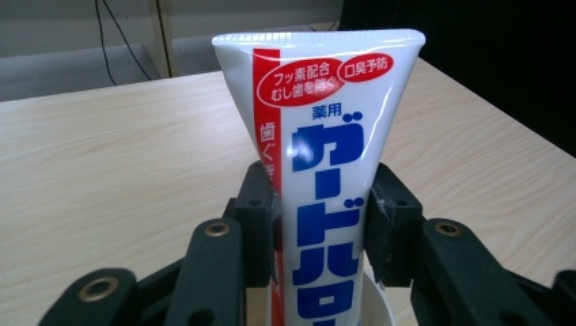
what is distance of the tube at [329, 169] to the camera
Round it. 3 inches
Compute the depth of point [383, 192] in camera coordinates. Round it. 3 inches
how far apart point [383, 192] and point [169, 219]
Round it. 8 inches
